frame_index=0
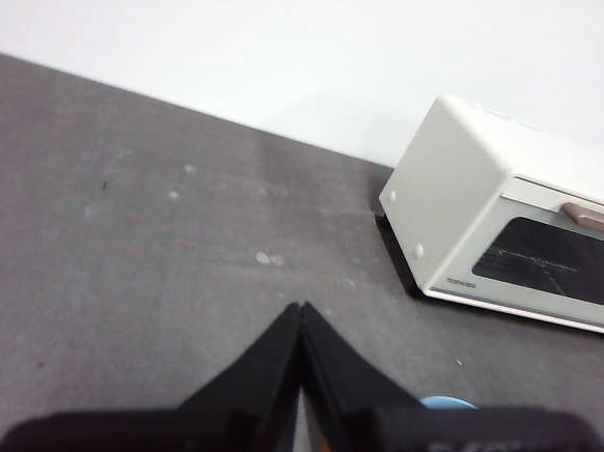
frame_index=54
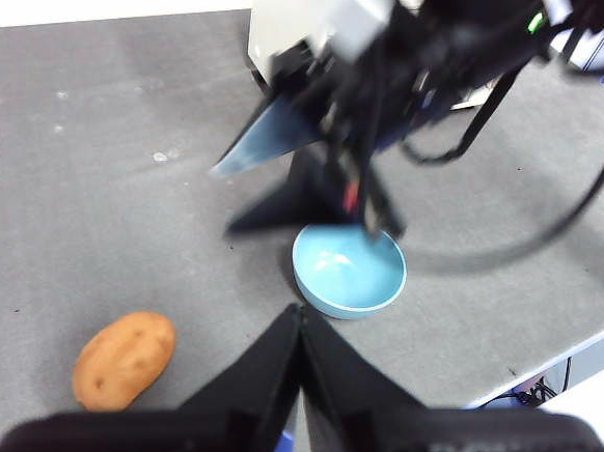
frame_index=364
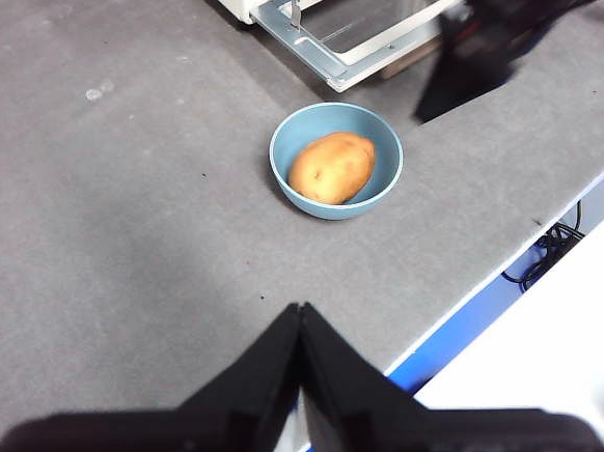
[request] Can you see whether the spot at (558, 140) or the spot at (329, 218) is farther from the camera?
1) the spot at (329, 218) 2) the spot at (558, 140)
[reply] 2)
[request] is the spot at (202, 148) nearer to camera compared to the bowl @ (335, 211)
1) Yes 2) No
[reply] 2)
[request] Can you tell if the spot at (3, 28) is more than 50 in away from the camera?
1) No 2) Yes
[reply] 1)
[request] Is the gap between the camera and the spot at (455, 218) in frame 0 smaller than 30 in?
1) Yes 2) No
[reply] 1)
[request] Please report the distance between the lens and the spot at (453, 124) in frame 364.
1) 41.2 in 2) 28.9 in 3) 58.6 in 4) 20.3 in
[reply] 4)
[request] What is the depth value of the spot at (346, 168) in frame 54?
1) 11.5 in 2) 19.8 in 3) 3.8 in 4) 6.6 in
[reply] 1)
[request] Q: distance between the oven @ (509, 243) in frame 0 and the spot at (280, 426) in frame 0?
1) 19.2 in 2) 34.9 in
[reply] 1)
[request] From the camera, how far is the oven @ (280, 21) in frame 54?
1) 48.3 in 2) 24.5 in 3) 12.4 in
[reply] 2)
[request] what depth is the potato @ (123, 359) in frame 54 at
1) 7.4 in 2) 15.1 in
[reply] 2)
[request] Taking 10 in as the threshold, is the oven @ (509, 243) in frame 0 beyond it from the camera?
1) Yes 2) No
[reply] 1)
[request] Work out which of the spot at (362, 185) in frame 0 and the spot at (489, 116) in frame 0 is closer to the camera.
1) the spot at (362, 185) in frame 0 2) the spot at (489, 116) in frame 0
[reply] 2)
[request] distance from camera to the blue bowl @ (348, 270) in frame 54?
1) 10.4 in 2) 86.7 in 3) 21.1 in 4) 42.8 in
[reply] 3)
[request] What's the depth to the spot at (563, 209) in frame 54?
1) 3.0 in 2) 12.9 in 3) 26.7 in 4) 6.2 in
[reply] 3)
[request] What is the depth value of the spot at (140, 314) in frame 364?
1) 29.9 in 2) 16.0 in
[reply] 2)
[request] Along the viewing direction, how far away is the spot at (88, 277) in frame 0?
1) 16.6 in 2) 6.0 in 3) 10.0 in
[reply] 1)
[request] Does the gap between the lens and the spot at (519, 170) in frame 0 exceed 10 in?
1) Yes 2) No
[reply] 1)
